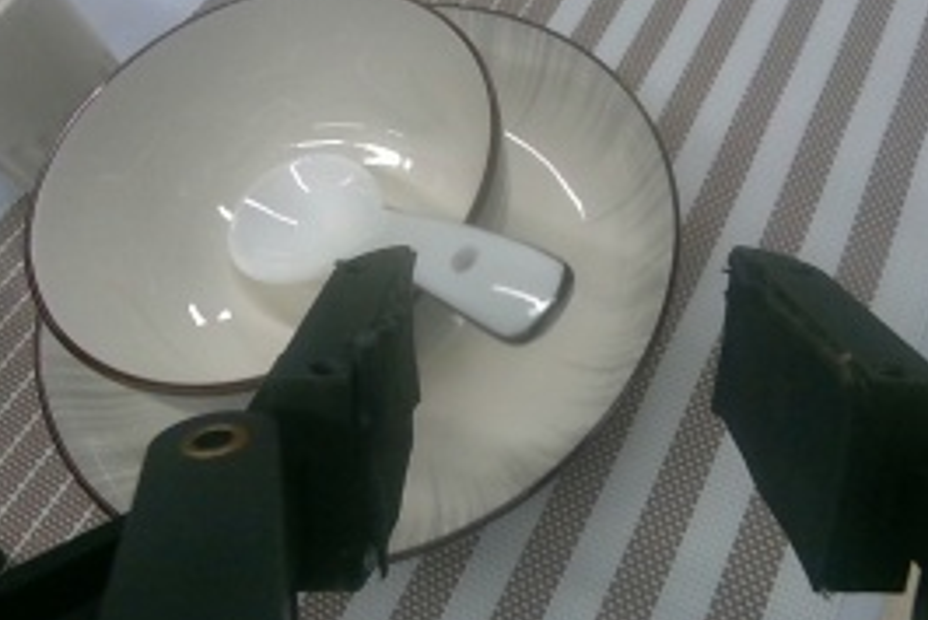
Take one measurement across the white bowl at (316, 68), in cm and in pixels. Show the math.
Actual span ≈ 11.4 cm
Opposite edges: (53, 328), (450, 23)
Apparent span = √((450 - 53)² + (328 - 23)²) = 501 px
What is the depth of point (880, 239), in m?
0.220
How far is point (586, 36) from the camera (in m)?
0.282
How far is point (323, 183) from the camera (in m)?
0.218
